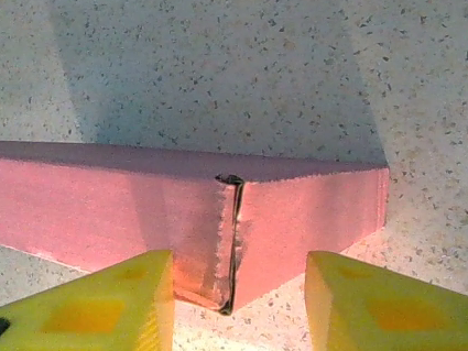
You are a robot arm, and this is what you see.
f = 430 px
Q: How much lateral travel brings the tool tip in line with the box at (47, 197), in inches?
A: 2.2 inches to the left
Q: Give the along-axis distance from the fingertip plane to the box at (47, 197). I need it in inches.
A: 1.2 inches
